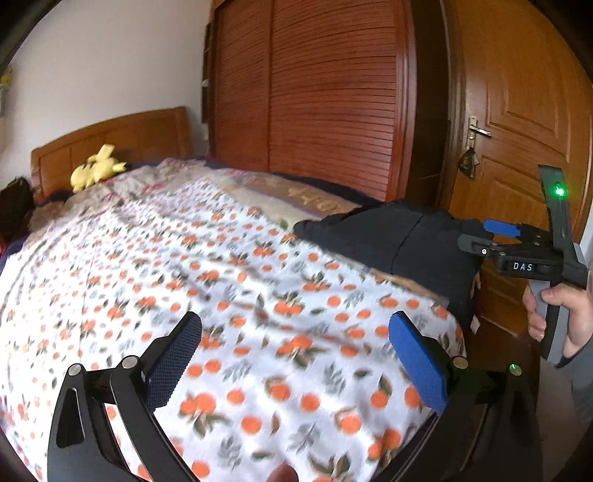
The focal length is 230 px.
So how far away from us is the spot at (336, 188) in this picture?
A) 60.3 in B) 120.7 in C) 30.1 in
C) 30.1 in
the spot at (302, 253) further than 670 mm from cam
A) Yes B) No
B) No
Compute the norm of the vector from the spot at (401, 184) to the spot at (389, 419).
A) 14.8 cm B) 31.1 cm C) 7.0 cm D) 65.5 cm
D) 65.5 cm
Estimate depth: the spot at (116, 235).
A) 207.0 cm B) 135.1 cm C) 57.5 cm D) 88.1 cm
C) 57.5 cm
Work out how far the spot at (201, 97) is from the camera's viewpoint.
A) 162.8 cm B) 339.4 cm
A) 162.8 cm
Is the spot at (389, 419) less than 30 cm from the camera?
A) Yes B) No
A) Yes
